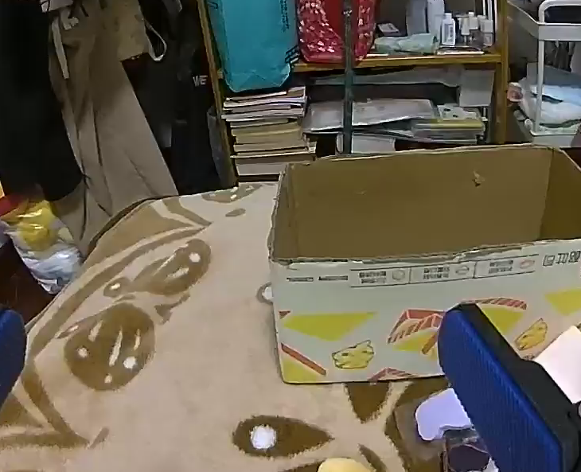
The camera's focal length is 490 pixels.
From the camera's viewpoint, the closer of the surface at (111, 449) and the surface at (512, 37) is the surface at (111, 449).
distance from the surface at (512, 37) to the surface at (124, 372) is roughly 1077 millimetres
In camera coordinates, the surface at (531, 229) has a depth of 422 millimetres.
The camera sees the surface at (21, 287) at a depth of 1203 millimetres.
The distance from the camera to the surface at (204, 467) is 294 millimetres.
